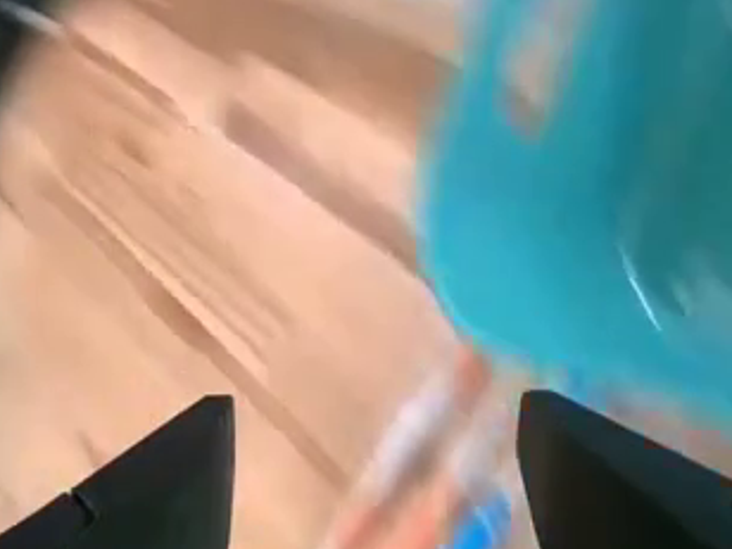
How much farther from the viewer is the spot at column 48, row 348 than the spot at column 533, row 338?
Answer:
The spot at column 48, row 348 is farther by 0.271m.
Say the depth of the spot at column 298, row 531.
Answer:
It's roughly 0.342m from the lens.
What is the Euclidean distance between the spot at column 298, row 531 and the spot at column 48, row 348?
Answer:
It's about 0.220m.
is the spot at column 545, row 276 further away than 0.6m from cam
Answer:
no
Can you tell how far the spot at column 450, row 310 is from the camera?
Answer:
0.188m from the camera.
So how far away from us is the spot at column 402, row 540 in this picture?
Answer:
Estimated at 0.308m.
Please report the distance between the lens and the spot at column 162, row 96.
Answer:
It's about 0.445m away.
How distant is the spot at column 402, row 540 from the spot at column 450, row 310?
Answer:
That's roughly 0.155m.
